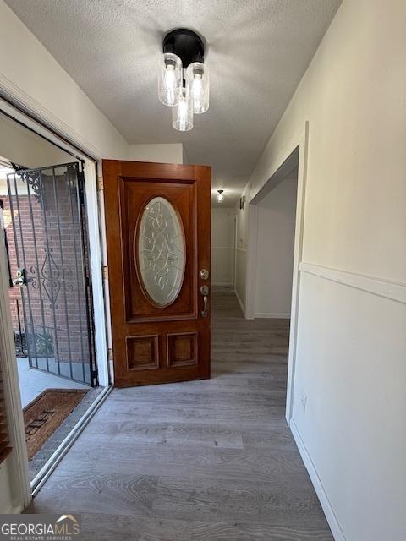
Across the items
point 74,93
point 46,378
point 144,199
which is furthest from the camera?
point 46,378

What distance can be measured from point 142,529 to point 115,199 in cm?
211

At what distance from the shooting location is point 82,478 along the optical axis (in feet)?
4.60

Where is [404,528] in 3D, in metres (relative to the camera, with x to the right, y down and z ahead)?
(0.62, 0.79, 0.73)

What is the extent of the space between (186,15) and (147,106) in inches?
33.6

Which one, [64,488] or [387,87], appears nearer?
[387,87]

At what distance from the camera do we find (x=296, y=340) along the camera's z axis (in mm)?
1723

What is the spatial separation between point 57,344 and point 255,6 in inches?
119

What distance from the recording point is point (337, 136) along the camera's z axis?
1154 mm

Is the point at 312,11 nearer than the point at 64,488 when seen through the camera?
Yes

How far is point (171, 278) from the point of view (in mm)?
2314

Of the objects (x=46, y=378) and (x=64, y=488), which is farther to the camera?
(x=46, y=378)

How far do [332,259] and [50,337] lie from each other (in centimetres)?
275

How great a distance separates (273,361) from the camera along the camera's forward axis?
2.80 m

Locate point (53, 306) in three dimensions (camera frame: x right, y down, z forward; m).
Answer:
(-1.53, 0.37, 2.44)

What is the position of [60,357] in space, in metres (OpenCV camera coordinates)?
(-1.50, 0.92, 2.51)

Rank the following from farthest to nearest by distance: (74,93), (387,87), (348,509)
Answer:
(74,93), (348,509), (387,87)

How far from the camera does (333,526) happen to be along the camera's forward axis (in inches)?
44.3

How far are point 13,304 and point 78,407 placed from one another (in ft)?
6.27

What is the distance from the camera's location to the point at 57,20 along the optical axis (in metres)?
1.17

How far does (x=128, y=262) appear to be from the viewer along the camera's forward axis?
7.07 feet

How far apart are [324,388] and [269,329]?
2.59 metres

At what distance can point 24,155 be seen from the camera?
223 cm
